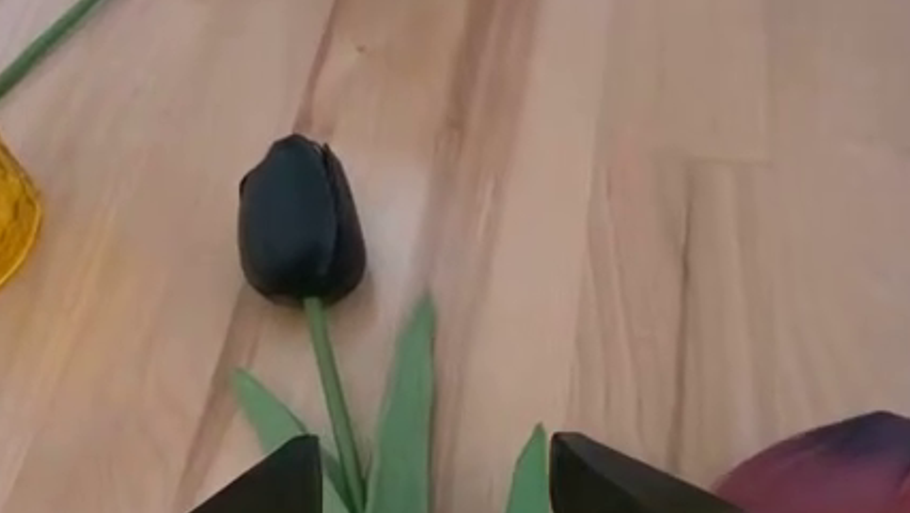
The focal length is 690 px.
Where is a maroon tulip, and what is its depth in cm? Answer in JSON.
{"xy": [853, 492], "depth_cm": 12.4}
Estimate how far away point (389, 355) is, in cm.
18.5
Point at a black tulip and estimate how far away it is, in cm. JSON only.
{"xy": [300, 216], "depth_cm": 17.5}
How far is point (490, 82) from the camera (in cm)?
22.1
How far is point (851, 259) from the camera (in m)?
0.177
